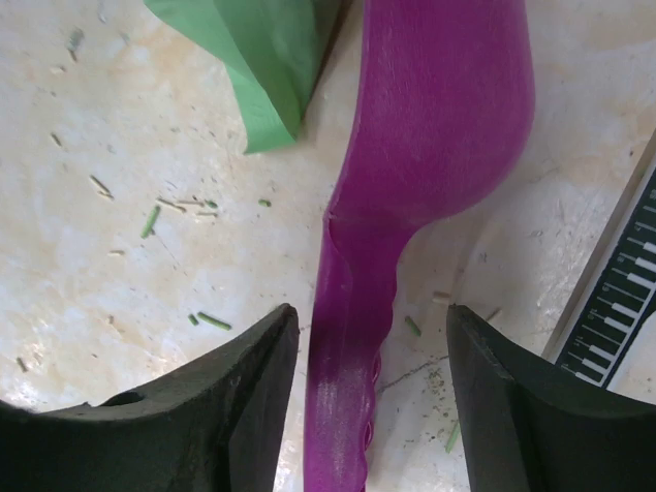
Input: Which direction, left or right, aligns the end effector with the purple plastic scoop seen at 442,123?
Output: right
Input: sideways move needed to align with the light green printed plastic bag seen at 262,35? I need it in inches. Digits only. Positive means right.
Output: -1.2
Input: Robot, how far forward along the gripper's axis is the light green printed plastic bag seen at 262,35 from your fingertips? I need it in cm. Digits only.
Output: 4.5
